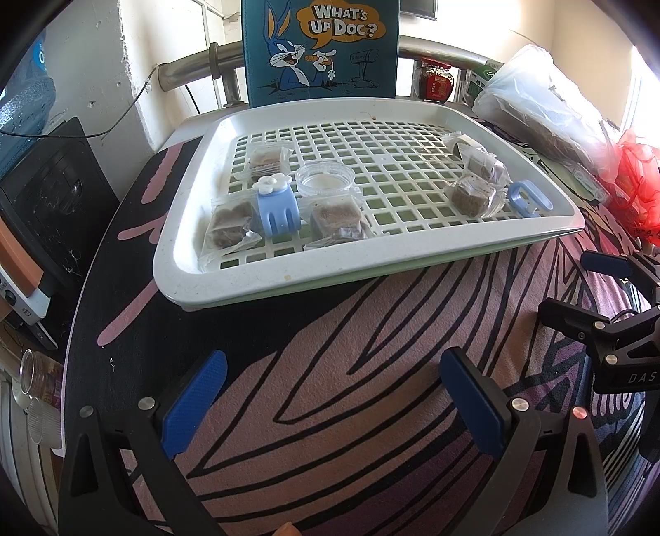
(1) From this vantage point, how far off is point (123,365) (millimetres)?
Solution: around 102 millimetres
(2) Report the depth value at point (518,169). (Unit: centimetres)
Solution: around 19.2 centimetres
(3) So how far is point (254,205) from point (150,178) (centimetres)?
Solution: around 20.4 centimetres
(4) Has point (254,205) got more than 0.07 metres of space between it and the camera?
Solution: yes
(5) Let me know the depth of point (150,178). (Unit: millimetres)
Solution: around 221 millimetres
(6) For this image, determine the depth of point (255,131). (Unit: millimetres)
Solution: around 245 millimetres
